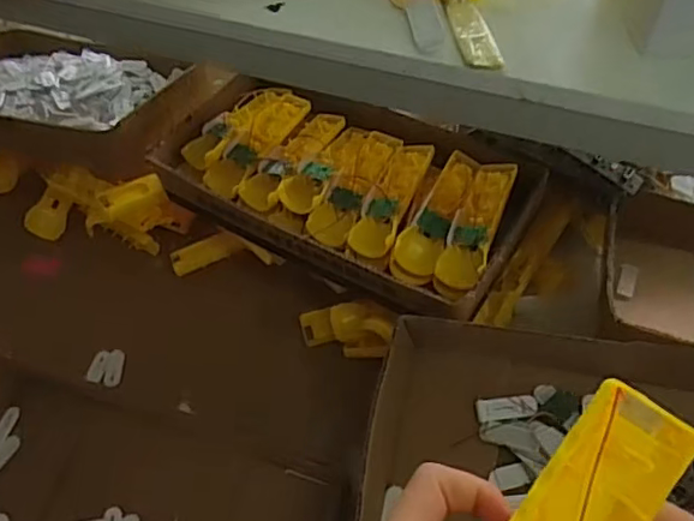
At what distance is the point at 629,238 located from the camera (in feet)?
2.590

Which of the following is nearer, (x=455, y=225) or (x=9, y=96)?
(x=455, y=225)

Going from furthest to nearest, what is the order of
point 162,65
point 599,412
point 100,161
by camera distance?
point 162,65, point 100,161, point 599,412

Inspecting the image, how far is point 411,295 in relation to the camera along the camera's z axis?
0.682 metres

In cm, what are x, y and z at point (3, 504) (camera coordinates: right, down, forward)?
(-36.8, 26.2, 72.7)

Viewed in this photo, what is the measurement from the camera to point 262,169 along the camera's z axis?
814 millimetres

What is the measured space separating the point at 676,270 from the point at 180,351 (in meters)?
0.667

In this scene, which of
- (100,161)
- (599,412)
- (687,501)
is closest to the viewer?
(599,412)

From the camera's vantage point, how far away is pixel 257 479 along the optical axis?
0.702m

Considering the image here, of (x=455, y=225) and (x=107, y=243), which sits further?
(x=107, y=243)

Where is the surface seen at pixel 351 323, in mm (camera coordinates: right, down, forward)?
(5, 75, 806)

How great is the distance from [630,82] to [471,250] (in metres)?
0.295

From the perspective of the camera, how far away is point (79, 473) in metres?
0.758

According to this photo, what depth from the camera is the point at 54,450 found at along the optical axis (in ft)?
2.505

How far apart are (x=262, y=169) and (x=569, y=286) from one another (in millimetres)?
389

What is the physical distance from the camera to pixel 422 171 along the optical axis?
0.787 metres

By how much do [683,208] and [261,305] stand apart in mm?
514

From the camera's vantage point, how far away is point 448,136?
0.836m

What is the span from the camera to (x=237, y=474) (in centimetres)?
71.2

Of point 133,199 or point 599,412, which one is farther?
point 133,199

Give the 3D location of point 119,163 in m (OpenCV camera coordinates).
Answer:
(-0.306, -0.130, 0.913)

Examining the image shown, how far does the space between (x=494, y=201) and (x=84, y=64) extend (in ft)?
2.186

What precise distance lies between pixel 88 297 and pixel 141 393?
0.534ft
